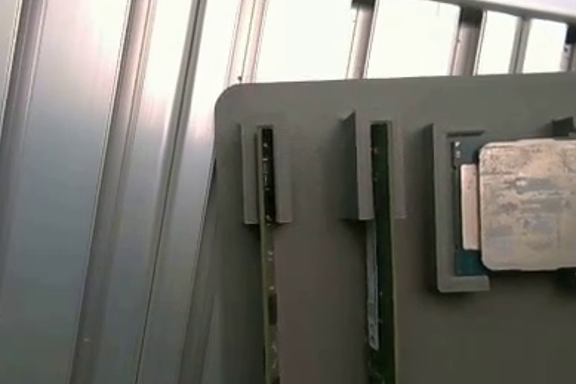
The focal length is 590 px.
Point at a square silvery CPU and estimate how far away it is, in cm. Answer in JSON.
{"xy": [535, 206], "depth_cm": 19.2}
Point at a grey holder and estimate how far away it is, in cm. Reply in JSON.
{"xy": [320, 307], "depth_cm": 20.7}
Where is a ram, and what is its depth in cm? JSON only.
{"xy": [270, 337], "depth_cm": 18.8}
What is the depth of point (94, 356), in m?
0.216
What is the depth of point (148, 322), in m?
0.215
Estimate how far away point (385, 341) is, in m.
0.188
